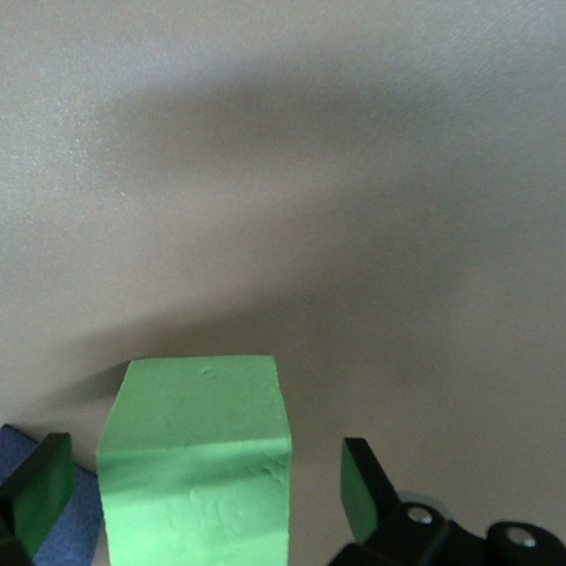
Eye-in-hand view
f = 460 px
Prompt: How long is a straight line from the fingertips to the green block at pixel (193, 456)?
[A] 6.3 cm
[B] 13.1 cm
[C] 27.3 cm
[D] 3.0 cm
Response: [D]

